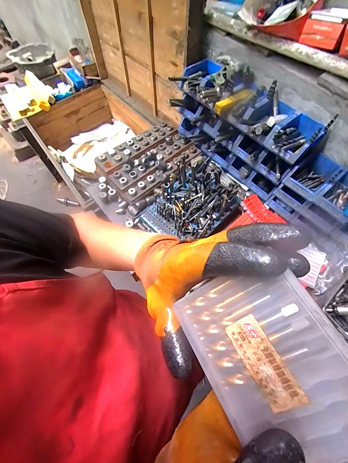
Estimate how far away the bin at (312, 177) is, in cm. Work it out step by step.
Edge pixels: (294, 191), (331, 159)
Physical size ≈ 15.4 cm
Apparent size = √((331 − 294)² + (191 − 159)²) = 49 px
Focal length ≈ 200 px
Distance from the camera = focal length × physical size ÷ apparent size = 200 × 15.4 ÷ 49 = 62.9 cm
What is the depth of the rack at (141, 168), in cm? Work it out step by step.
Edge pixels: (110, 187), (178, 132)
Physical size ≈ 36.1 cm
Apparent size = √((178 − 110)² + (187 − 132)²) = 87 px
Distance from the camera = focal length × physical size ÷ apparent size = 200 × 36.1 ÷ 87 = 83.0 cm
